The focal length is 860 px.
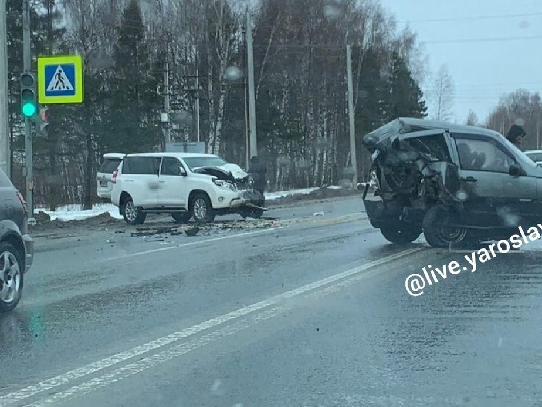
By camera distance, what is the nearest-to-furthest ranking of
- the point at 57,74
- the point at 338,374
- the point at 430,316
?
the point at 338,374, the point at 430,316, the point at 57,74

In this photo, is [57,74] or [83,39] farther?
[83,39]

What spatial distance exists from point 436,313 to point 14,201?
4.67m

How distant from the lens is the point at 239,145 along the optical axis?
176 feet

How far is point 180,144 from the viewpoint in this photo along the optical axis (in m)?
34.8

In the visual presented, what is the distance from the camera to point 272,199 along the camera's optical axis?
122ft

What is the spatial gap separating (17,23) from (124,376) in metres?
36.3

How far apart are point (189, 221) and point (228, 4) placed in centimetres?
2590

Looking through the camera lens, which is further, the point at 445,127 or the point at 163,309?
the point at 445,127

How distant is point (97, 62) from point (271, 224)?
27198 millimetres

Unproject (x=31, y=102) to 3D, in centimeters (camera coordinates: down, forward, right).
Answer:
(-241, 2064, -571)

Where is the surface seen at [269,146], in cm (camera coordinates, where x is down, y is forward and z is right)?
(-355, 5381, -9)

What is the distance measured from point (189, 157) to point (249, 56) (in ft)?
41.7

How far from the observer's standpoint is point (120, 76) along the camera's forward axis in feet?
148

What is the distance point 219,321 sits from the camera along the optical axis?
27.8ft

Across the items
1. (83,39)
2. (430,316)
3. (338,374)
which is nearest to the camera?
(338,374)

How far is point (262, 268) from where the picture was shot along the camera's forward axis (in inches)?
487

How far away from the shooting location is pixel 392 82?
199 feet

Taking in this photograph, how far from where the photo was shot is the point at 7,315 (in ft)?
29.7

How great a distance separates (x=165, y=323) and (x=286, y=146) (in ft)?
156

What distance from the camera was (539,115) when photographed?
66.8 meters

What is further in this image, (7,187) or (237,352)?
(7,187)

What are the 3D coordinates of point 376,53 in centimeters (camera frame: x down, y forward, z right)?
(-1066, 6130, 755)
